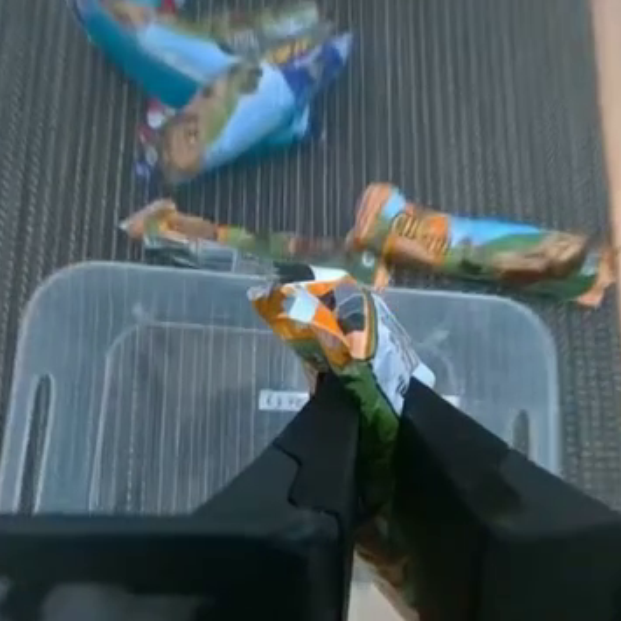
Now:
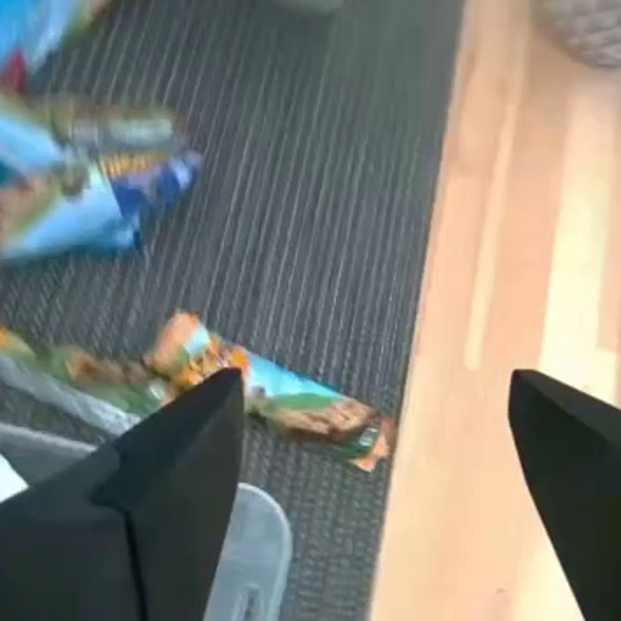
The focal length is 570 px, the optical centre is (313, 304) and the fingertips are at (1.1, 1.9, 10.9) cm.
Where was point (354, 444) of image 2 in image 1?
[577, 275]
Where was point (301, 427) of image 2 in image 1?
[518, 268]
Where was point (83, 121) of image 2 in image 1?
[239, 28]
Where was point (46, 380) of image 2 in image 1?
[268, 262]
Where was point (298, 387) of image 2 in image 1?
[504, 230]
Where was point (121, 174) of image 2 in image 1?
[287, 60]
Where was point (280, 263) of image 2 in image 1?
[449, 123]
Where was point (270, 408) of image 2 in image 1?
[481, 255]
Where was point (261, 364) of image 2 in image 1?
[459, 219]
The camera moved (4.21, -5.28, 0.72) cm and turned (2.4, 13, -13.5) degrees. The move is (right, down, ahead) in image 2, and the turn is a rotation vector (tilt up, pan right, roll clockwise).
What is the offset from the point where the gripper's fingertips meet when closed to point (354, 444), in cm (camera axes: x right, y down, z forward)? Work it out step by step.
Match in image 1: (577, 275)
Lens distortion: small
Without the rotation = (577, 275) rotated by (-2.4, -13, 13.5) degrees = (431, 343)
Parallax in y = 343 − 444 = -101 px
Pixels from centre = 343 − 304 = 39 px
Depth = (focal length × move down − pixels from centre × move ahead) / parallax = (570 × (-5.28) − 39 × 0.72) / (-101) = (-3009.6 − 28.08) / (-101) = -3037.68 / (-101) = 30.1 cm
Right of the camera = (x − centre x) × depth / focal length = (354 − 313) × 30.1 / 570 = 2.2 cm
Down from the camera = (y − centre y) × depth / focal length = (444 − 304) × 30.1 / 570 = 7.4 cm
Offset = (right, down, depth) − fingertips = (2.2, 7.4, 30.1) − (1.1, 1.9, 10.9) = (1.1, 5.5, 19.2) cm
Between the fingers? no
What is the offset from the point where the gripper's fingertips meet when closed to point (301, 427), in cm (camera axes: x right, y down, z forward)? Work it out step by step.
Match in image 1: (518, 268)
Lens distortion: small
Without the rotation = (518, 268) rotated by (-2.4, -13, 13.5) degrees = (382, 325)
Parallax in y = 325 − 427 = -102 px
Pixels from centre = 325 − 304 = 21 px
Depth = (focal length × move down − pixels from centre × move ahead) / parallax = (570 × (-5.28) − 21 × 0.72) / (-102) = (-3009.6 − 15.12) / (-102) = -3024.72 / (-102) = 29.7 cm
Right of the camera = (x − centre x) × depth / focal length = (301 − 313) × 29.7 / 570 = -0.6 cm
Down from the camera = (y − centre y) × depth / focal length = (427 − 304) × 29.7 / 570 = 6.4 cm
Offset = (right, down, depth) − fingertips = (-0.6, 6.4, 29.7) − (1.1, 1.9, 10.9) = (-1.7, 4.5, 18.8) cm
Between the fingers? no
